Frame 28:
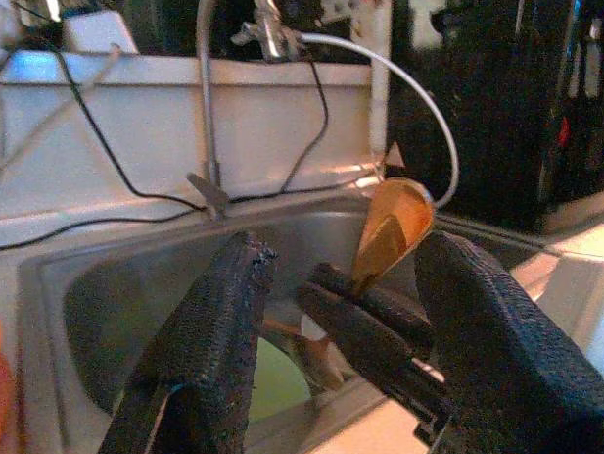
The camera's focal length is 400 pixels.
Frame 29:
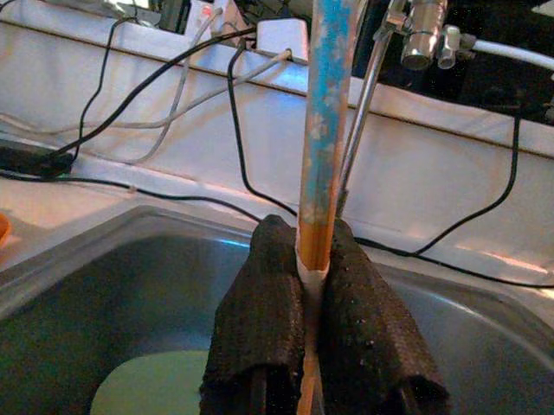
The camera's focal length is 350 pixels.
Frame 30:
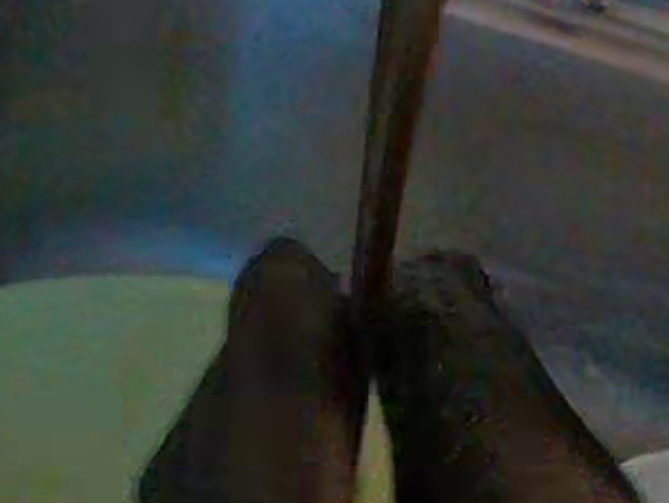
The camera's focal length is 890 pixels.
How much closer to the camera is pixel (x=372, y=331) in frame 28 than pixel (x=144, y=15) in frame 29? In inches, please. 11.9 inches.
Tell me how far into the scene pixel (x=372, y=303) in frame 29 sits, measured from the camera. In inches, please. About 2.5 inches.
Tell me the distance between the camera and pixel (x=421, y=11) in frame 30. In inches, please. About 2.8 inches.
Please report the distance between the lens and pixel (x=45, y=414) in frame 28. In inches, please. About 9.9 inches.
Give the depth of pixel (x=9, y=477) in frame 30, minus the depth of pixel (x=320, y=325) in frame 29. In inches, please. 8.6 inches.
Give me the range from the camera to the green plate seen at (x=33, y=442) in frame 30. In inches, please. About 11.9 inches.
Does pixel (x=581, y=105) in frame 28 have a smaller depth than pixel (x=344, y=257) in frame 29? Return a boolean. False
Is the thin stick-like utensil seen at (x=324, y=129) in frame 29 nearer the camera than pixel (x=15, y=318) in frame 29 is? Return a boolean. True
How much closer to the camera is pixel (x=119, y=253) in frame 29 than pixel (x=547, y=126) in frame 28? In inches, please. 5.7 inches.
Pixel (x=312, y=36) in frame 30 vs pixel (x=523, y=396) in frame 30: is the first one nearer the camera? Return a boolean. False
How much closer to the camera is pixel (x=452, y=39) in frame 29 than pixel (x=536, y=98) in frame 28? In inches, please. 10.1 inches.
